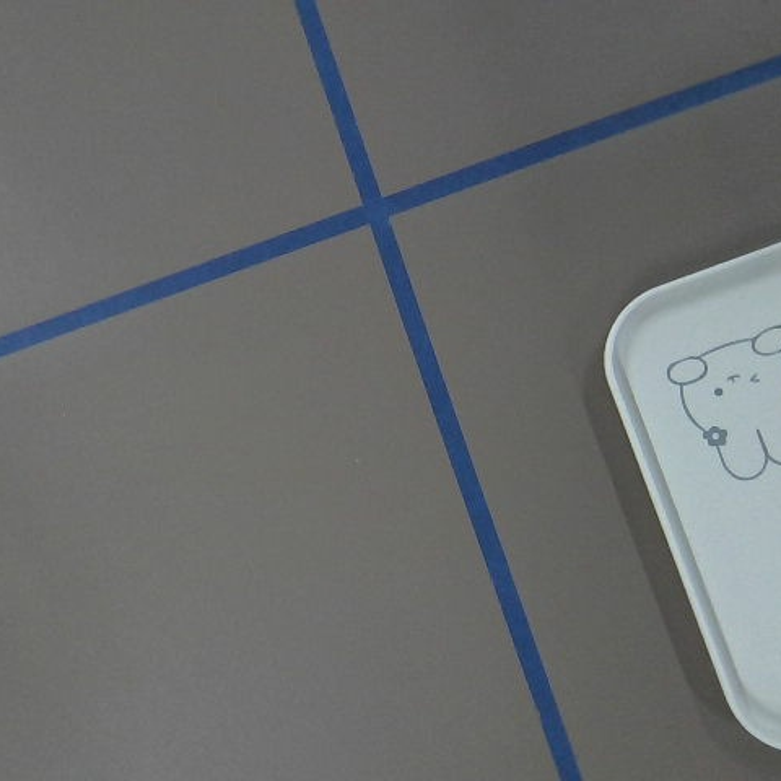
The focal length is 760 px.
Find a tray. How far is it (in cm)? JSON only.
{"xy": [728, 358], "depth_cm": 35.1}
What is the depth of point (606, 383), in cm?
35.8
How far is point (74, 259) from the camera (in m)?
0.380
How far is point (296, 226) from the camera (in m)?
0.371
